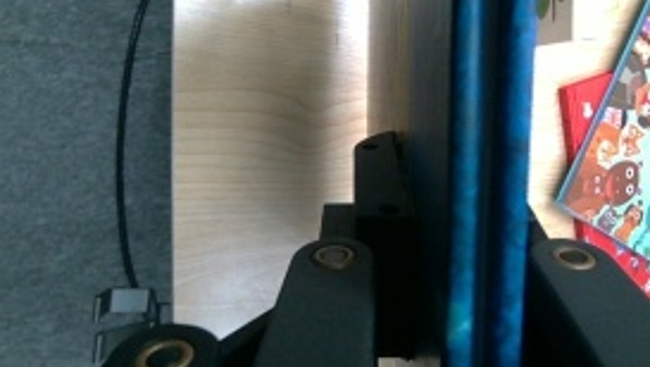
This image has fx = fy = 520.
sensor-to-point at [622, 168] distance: 44.6 centimeters.
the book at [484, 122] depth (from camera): 6.0 centimeters.
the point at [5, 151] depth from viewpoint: 87.7 centimeters.
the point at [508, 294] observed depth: 6.1 centimeters.
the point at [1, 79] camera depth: 85.6 centimeters.
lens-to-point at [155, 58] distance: 92.6 centimeters.
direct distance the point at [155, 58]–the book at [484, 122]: 94.5 centimeters.
